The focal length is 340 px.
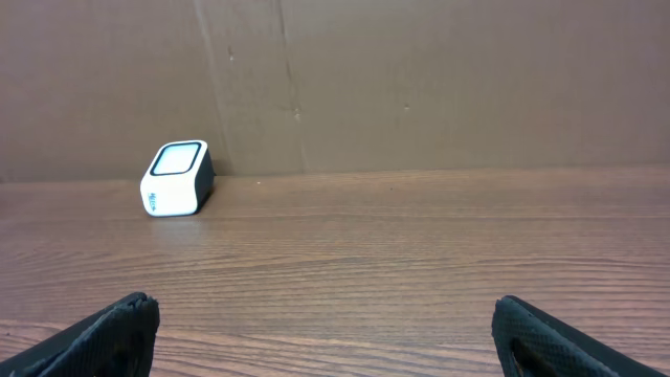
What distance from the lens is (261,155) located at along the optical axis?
662mm

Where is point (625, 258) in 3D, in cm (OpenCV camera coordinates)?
(31.6, 7.7, 36.2)

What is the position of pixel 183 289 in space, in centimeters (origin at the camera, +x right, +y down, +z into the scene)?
(-17.0, 11.8, 38.8)

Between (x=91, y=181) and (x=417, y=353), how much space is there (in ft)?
2.518

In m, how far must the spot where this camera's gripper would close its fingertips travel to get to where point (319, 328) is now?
0.245

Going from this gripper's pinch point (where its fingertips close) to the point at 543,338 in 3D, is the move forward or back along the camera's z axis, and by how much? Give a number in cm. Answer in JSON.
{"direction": "back", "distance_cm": 2.1}

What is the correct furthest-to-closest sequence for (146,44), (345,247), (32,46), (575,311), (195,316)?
(32,46) → (146,44) → (345,247) → (195,316) → (575,311)

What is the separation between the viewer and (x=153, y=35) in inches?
23.32

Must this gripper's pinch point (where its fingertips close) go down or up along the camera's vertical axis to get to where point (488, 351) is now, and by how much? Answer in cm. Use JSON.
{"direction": "down", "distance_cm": 10.2}

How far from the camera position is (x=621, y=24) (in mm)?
481

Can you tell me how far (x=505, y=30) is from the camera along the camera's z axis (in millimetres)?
507

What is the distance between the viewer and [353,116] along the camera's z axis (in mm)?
601

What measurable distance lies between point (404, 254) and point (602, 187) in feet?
1.119

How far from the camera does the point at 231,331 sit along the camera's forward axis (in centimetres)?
32.5

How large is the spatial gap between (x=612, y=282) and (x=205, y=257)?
0.457 m

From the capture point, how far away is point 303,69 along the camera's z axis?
1.900 ft

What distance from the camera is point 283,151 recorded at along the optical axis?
25.61 inches

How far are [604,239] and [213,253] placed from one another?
0.480 meters

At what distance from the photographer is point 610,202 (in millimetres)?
462

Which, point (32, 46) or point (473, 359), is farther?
point (32, 46)

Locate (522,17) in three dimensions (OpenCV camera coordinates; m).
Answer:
(0.281, -0.250, 0.495)

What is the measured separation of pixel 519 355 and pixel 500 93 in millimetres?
549

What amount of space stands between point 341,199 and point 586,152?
0.418 meters

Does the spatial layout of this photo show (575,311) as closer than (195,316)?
Yes

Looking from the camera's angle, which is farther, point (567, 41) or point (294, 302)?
point (567, 41)

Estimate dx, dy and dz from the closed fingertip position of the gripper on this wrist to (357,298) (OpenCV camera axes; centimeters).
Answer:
(2.6, 8.0, 25.3)

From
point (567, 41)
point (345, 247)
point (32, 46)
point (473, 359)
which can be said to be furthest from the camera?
point (32, 46)
